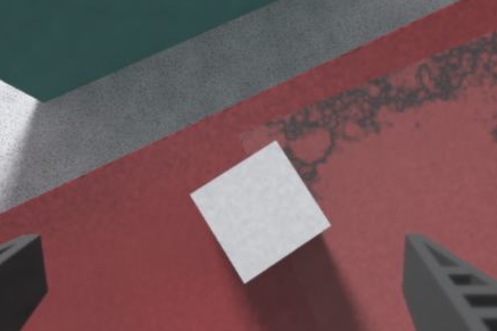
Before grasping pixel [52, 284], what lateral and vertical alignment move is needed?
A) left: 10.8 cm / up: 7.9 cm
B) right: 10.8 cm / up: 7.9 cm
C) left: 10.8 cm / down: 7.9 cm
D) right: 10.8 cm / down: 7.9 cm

C

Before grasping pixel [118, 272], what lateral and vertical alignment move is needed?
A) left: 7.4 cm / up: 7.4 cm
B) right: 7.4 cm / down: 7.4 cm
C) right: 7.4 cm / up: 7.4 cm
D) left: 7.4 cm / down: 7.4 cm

D

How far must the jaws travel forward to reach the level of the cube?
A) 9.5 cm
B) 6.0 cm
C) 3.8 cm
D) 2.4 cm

A

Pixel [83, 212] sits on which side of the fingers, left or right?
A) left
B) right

A

